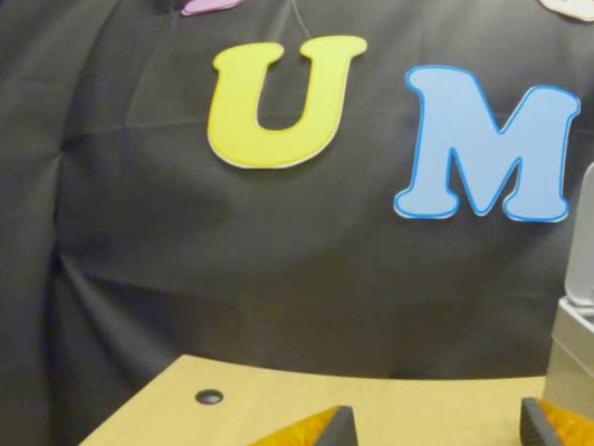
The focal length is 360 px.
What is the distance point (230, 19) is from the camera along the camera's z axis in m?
0.638

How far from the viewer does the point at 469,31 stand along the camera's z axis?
53.4 centimetres

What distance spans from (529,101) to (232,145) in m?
0.550

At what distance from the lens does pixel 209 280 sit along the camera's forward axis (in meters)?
0.690

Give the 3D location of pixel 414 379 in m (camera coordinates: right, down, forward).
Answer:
(0.221, 0.365, 0.637)

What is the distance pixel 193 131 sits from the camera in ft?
2.194

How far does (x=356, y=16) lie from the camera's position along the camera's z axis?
57.7 cm

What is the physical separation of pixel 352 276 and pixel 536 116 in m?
0.477

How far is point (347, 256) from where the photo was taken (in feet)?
2.060

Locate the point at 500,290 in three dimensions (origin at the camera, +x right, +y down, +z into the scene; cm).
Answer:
(37.5, 14.3, 57.5)

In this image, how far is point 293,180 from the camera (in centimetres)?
63.4

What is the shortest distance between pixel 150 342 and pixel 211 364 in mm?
161

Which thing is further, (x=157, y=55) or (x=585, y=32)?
(x=157, y=55)

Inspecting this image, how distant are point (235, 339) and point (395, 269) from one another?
36.6 centimetres

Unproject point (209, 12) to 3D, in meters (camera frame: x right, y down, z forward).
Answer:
(-0.245, -0.509, 0.648)

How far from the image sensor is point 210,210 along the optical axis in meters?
0.674

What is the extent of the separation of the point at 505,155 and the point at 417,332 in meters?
0.409

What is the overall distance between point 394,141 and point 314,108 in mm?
159

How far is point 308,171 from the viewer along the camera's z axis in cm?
62.7
